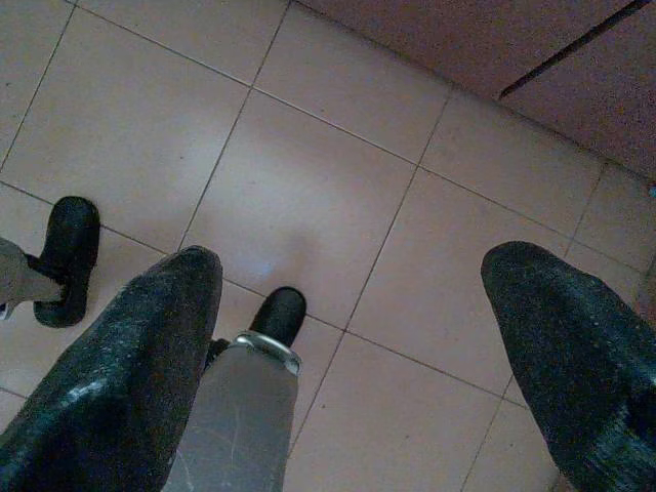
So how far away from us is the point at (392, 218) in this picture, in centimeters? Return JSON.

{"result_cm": 68.3}

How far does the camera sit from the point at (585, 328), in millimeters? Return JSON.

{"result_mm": 65}

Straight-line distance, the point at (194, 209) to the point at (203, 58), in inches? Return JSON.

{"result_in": 9.3}

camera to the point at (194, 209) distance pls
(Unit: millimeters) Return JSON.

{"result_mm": 662}

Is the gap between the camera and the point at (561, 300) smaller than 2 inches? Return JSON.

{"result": false}

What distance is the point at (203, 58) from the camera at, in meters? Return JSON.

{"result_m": 0.655}

